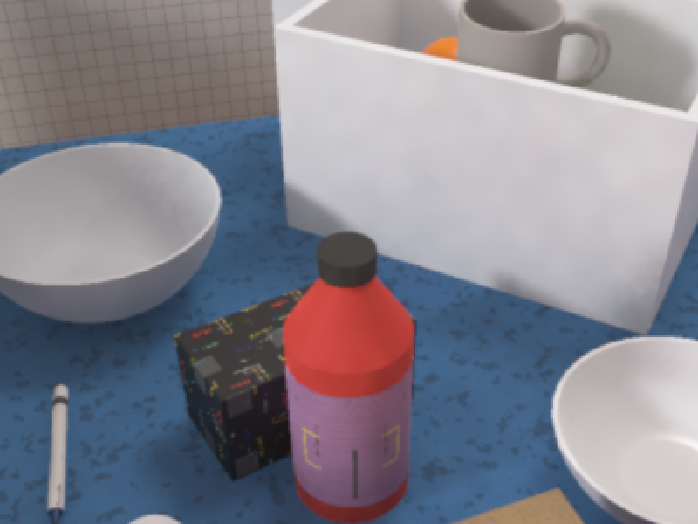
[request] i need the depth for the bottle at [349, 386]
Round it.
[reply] 47 cm.
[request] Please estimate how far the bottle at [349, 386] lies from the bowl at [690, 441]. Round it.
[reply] 24 cm.
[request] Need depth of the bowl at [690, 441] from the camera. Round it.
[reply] 58 cm.
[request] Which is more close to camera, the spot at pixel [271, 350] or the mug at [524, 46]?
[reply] The spot at pixel [271, 350].
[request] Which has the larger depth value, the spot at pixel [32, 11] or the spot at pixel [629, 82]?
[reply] The spot at pixel [32, 11].
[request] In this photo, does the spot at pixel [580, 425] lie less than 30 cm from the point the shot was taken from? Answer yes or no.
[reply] No.
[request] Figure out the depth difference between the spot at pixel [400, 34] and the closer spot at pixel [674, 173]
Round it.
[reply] 27 cm.
